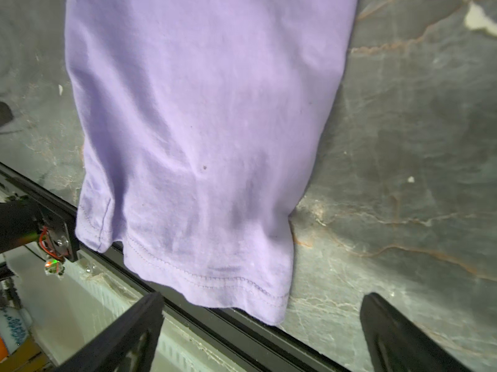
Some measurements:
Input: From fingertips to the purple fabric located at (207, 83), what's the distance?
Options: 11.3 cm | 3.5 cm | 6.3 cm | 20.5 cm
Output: 11.3 cm
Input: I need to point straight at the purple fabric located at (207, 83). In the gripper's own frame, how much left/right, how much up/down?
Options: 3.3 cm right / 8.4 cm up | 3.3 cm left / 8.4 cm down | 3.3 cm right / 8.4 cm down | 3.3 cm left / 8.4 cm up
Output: 3.3 cm left / 8.4 cm up
